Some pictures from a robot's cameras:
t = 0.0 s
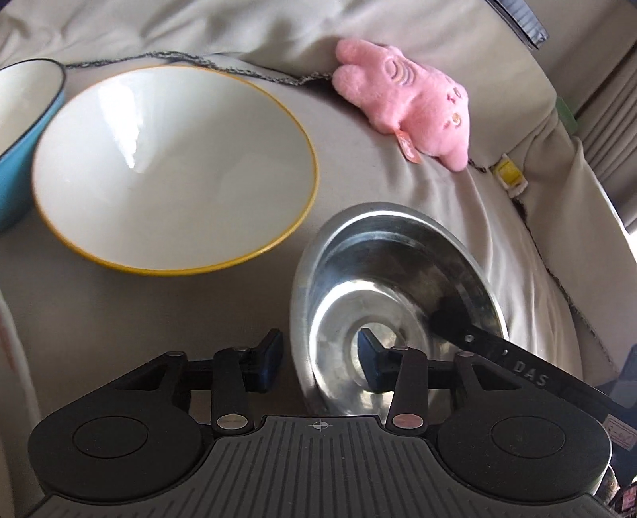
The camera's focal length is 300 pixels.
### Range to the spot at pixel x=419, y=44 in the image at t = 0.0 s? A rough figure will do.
~34 cm

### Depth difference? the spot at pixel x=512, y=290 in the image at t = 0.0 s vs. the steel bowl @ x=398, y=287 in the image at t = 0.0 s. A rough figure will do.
~16 cm

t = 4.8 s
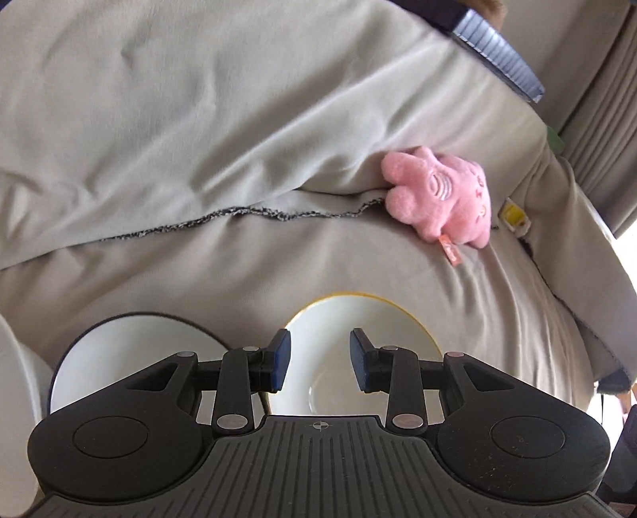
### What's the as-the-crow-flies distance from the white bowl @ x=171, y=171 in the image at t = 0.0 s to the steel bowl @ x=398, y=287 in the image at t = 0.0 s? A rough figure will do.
~16 cm

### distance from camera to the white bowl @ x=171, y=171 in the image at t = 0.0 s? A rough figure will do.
~17 cm

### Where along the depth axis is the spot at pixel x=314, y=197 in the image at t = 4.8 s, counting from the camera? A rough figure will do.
~39 cm

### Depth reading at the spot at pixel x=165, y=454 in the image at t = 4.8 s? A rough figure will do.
~5 cm

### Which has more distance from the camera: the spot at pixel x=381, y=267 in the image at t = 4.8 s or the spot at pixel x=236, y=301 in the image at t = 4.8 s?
the spot at pixel x=381, y=267 in the image at t = 4.8 s

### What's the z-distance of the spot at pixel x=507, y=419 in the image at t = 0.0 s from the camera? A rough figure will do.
~5 cm

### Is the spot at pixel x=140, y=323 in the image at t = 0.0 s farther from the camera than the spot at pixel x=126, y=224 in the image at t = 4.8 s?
no

